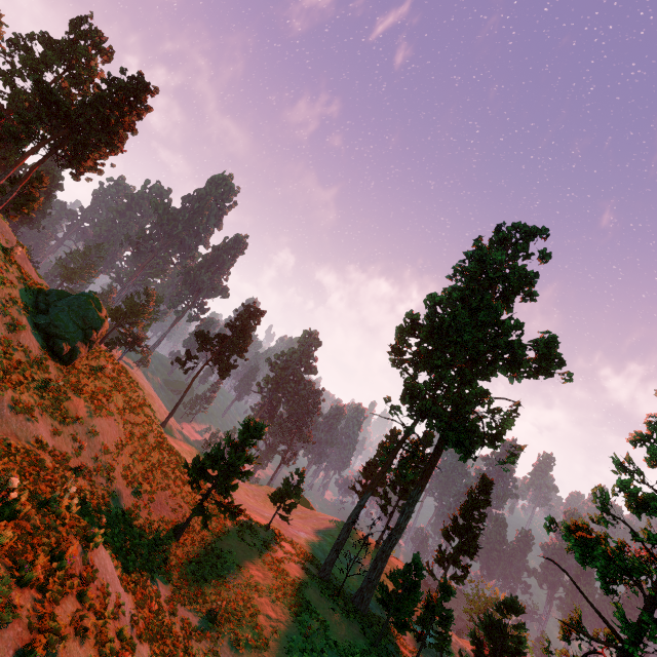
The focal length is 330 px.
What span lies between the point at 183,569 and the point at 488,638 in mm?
24569

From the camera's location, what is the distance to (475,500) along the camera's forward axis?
39.8 m

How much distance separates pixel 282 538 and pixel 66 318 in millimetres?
25789

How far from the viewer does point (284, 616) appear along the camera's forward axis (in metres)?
19.8

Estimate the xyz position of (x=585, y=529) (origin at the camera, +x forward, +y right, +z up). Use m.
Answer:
(15.91, 12.46, -9.72)

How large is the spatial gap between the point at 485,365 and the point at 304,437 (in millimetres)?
55601

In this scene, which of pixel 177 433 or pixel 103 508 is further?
pixel 177 433

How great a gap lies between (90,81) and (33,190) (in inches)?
899

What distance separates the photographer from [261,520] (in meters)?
33.4

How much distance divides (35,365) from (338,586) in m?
28.5

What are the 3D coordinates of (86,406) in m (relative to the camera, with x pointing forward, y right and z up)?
(18.09, -13.32, -4.27)

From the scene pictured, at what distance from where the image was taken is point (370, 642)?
867 inches

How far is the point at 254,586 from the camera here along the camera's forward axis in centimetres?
2081

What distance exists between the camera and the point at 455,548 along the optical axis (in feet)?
126

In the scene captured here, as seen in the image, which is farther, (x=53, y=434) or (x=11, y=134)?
(x=11, y=134)

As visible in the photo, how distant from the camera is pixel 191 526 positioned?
75.6ft

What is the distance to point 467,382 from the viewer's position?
32.2m

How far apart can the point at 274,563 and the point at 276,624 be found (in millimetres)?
5231

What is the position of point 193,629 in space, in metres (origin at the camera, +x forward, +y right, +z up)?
(15.55, -6.39, -14.27)

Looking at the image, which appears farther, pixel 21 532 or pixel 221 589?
pixel 221 589

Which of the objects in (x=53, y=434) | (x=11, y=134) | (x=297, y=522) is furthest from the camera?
(x=297, y=522)

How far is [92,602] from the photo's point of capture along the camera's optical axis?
8328 millimetres

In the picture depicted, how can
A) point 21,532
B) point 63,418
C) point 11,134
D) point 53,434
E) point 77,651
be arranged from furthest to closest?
point 11,134
point 63,418
point 53,434
point 21,532
point 77,651
